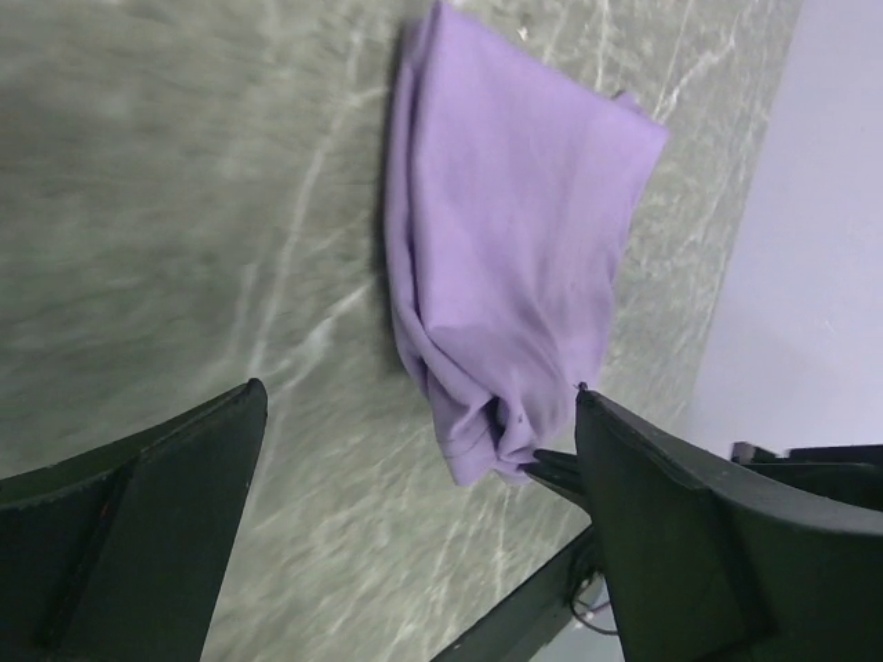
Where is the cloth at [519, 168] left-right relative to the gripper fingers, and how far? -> I'd say 44 millimetres right.
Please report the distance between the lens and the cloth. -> It's about 268 millimetres away.
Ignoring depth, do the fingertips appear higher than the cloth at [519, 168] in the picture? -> No.
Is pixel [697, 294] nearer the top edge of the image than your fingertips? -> Yes.
